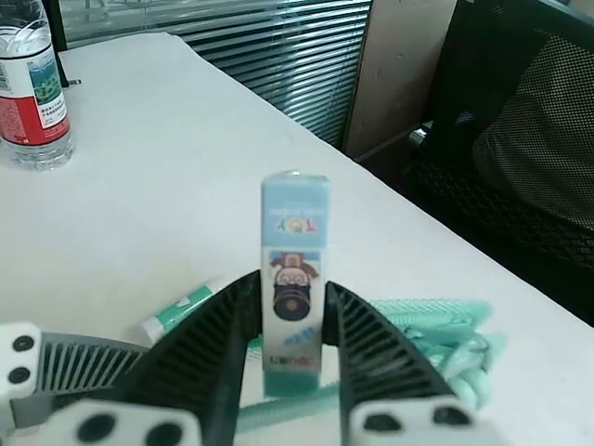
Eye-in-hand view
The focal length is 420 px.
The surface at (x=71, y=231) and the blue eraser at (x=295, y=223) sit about 34.1 cm from each other.
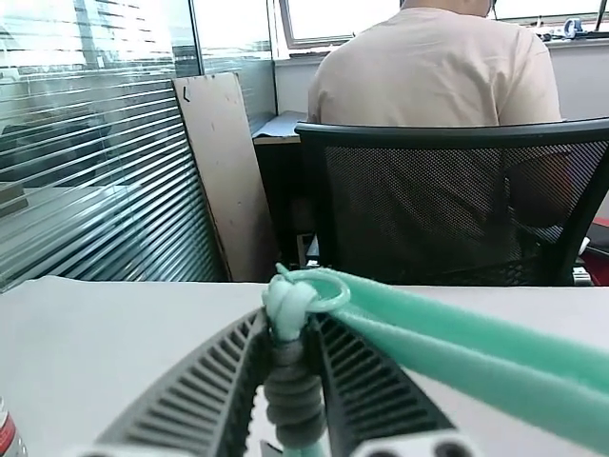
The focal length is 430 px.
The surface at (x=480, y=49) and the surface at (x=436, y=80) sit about 7.8 cm from each other.
